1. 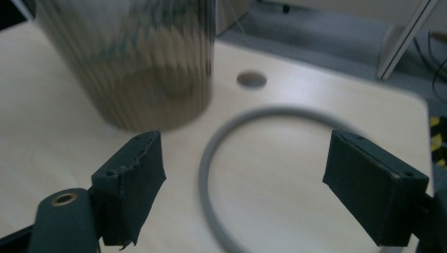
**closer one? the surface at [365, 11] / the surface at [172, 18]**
the surface at [172, 18]

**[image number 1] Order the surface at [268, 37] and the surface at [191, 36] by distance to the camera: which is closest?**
the surface at [191, 36]

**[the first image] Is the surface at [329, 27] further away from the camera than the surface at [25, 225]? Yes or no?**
yes

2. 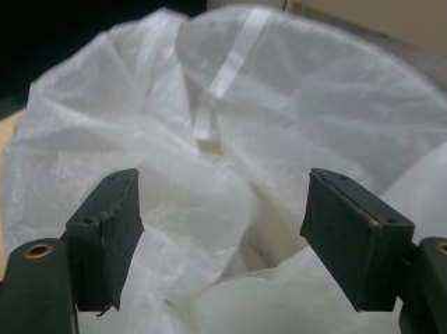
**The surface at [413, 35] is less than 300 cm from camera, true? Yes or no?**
yes

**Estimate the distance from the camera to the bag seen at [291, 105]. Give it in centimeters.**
roughly 21.2 cm

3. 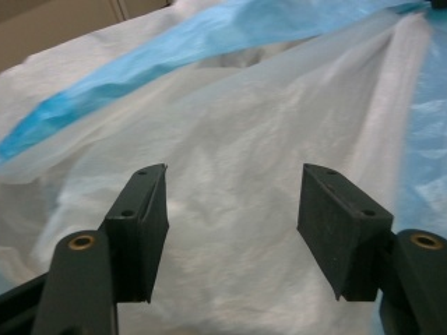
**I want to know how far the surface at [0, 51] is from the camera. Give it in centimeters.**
roughly 114.2 cm

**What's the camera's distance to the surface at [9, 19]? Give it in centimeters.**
roughly 110.9 cm

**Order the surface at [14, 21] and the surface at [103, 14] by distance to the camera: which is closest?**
the surface at [14, 21]

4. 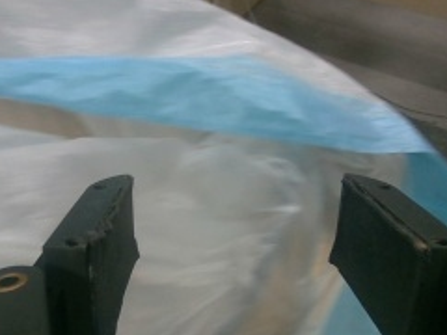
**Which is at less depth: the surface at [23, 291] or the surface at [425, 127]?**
the surface at [23, 291]

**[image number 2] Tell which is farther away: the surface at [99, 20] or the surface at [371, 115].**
the surface at [99, 20]

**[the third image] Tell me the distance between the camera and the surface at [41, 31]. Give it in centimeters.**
roughly 120.8 cm

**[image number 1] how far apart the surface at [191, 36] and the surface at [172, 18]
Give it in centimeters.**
roughly 2.9 cm

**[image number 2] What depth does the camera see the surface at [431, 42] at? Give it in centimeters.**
roughly 124.6 cm

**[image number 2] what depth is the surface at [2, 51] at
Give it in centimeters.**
roughly 117.7 cm

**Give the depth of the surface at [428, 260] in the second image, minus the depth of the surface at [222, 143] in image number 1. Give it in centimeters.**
-22.2 cm

